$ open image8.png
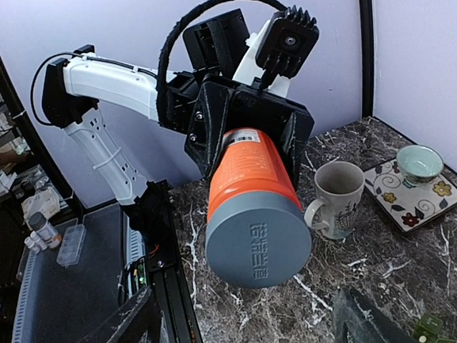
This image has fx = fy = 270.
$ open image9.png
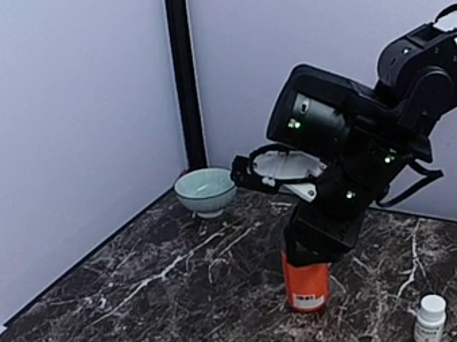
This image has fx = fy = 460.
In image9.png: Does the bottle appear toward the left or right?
right
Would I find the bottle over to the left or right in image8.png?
left
